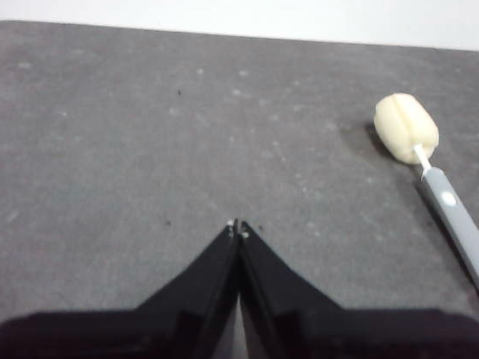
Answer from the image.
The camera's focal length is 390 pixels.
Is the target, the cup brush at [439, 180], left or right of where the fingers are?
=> Pretty sure it's right.
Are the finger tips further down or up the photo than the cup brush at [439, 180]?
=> The finger tips are further down in the photo.
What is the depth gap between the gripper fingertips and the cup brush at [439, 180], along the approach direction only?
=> The cup brush at [439, 180] is 204 millimeters ahead.
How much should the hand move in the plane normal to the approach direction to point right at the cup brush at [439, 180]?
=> Go 179 millimeters right and 71 millimeters down.
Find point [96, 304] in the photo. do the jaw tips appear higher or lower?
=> In the photo, the jaw tips appear higher than point [96, 304].
